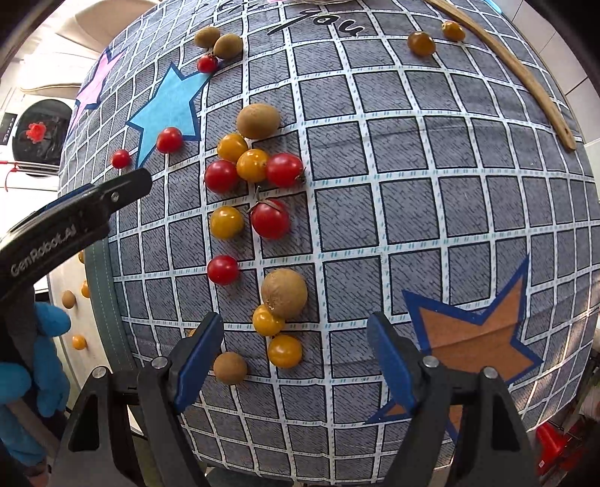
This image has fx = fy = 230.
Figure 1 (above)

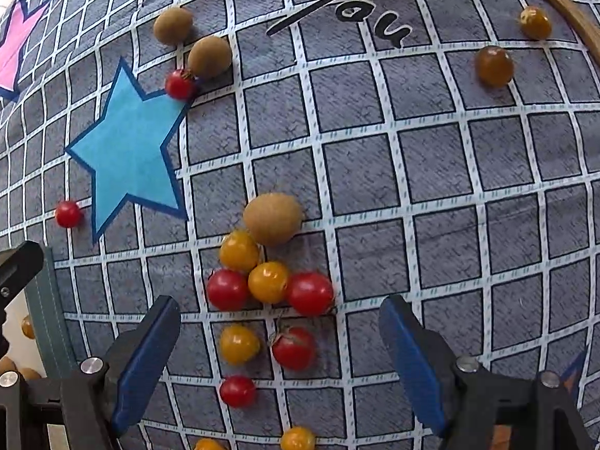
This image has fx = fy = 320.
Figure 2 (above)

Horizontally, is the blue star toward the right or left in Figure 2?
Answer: left
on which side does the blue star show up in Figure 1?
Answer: left
